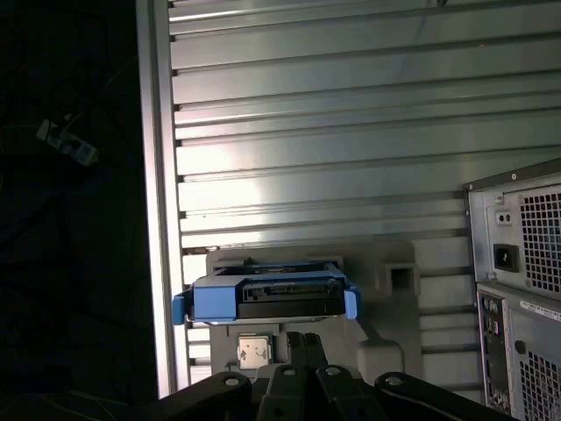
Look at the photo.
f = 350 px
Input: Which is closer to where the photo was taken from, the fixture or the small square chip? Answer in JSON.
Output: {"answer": "fixture"}
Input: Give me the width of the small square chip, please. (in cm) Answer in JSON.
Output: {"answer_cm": 4}
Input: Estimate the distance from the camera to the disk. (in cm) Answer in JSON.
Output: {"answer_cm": 21}
